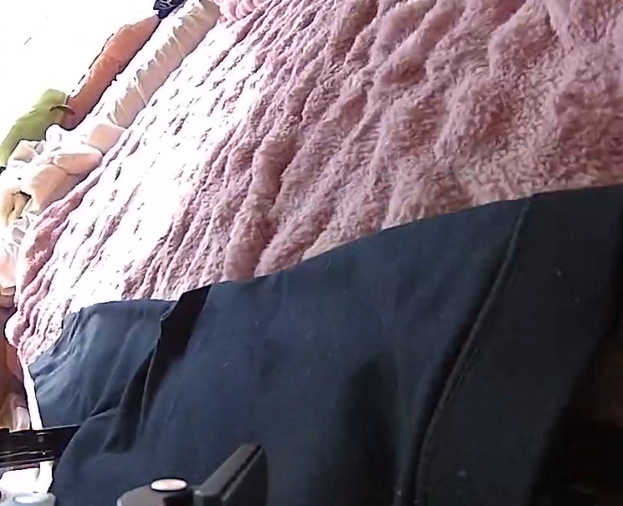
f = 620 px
- What's the camera's distance to pixel (60, 71)? (Unit: metres)
- 2.45 m
- Give me the depth of pixel (178, 48). (Unit: metres)
- 1.91 m
- Looking at this photo, would you say pixel (512, 177) is nearer to the camera than pixel (282, 151)? (yes/no)
- yes
